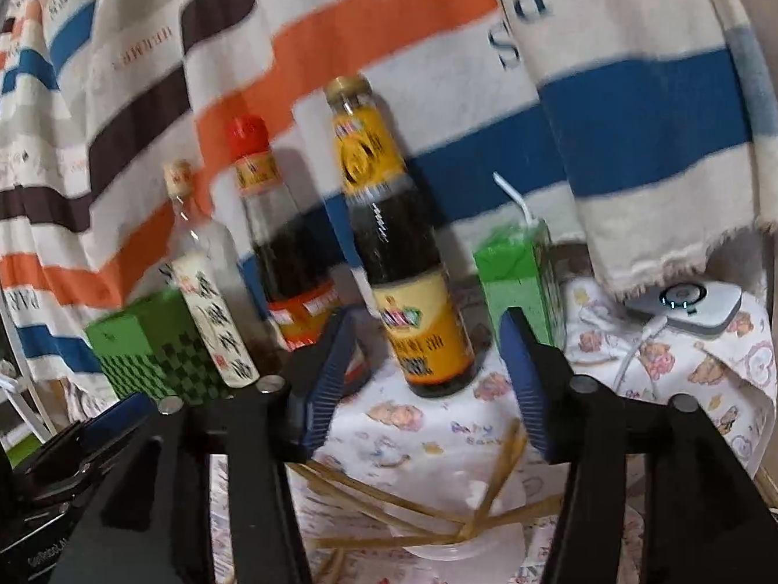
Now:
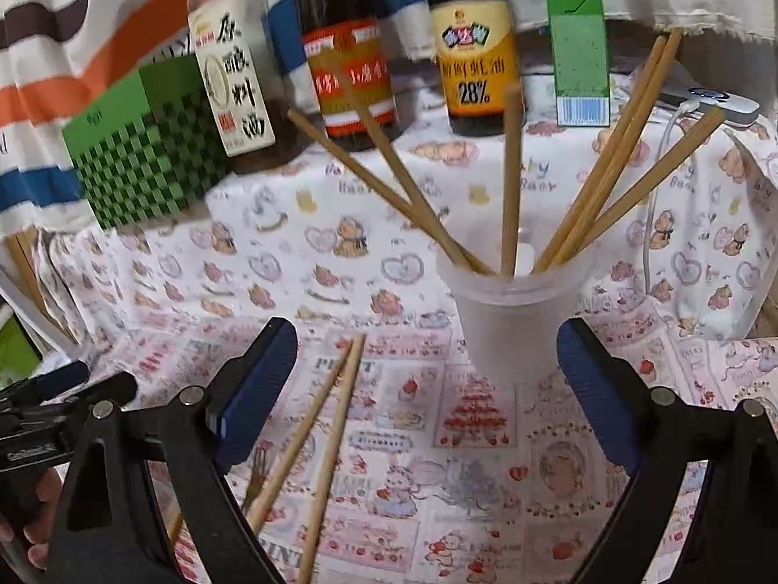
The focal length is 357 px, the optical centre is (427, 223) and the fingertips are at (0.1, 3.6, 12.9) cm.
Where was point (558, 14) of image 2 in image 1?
[489, 281]
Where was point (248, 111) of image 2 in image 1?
[235, 357]
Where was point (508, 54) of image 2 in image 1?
[445, 328]
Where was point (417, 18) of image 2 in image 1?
[362, 283]
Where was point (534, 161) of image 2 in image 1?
[478, 424]
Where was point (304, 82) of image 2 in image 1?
[279, 332]
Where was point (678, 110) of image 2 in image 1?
[640, 336]
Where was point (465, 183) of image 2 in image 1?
[418, 443]
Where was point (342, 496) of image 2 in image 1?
out of view
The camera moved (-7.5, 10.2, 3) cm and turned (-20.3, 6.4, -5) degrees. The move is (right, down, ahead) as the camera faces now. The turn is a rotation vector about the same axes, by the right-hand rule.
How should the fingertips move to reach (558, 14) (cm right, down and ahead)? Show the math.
Match in image 1: (489, 281)
Lens distortion: too large to triangulate
Depth ≈ 20.3 cm
Right of the camera ≈ 9.0 cm
Down from the camera ≈ -14.3 cm
Offset = (right, down, depth) − fingertips = (9.0, -14.3, 20.3) − (0.1, 3.6, 12.9) = (8.9, -17.9, 7.4) cm
Would the fingertips close on that exact spot? no
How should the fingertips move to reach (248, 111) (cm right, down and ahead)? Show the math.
Match in image 1: (235, 357)
Lens distortion: too large to triangulate
Depth ≈ 26.4 cm
Right of the camera ≈ -15.2 cm
Down from the camera ≈ -9.5 cm
Offset = (right, down, depth) − fingertips = (-15.2, -9.5, 26.4) − (0.1, 3.6, 12.9) = (-15.3, -13.1, 13.5) cm
Would the fingertips close on that exact spot? no
